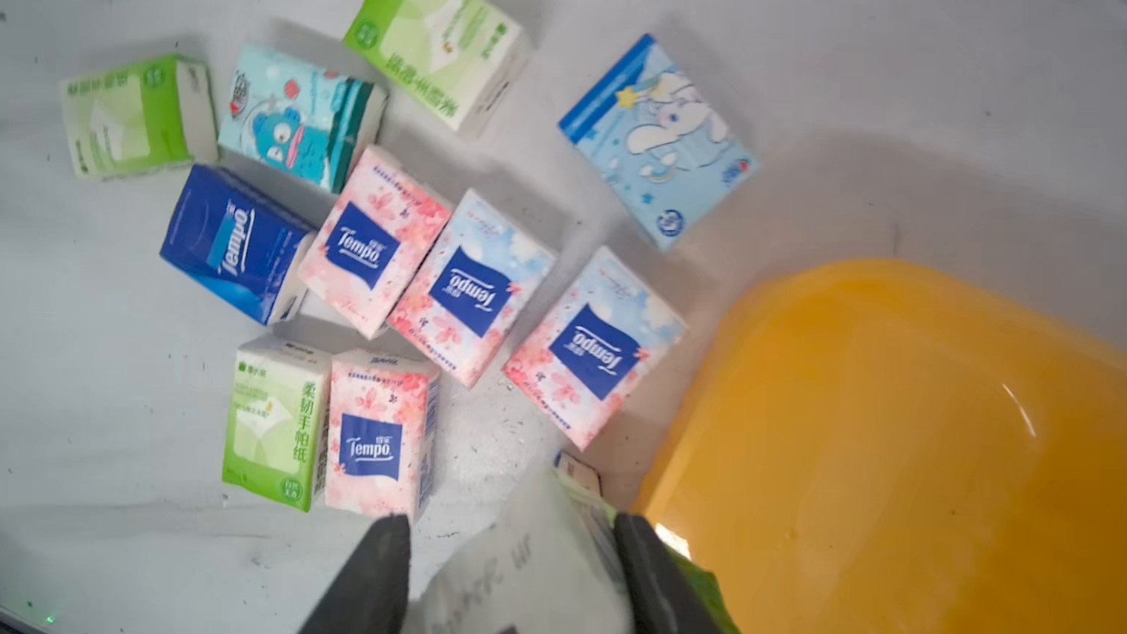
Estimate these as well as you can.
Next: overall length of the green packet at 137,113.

7.6 centimetres.

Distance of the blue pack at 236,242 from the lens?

25.4 centimetres.

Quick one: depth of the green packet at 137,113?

25.9 centimetres.

